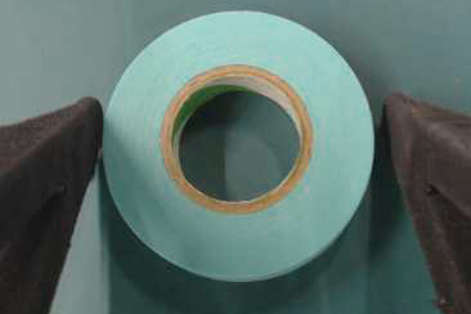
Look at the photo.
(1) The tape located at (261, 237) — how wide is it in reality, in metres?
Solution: 0.052 metres
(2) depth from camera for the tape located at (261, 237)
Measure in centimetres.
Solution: 15.7 centimetres
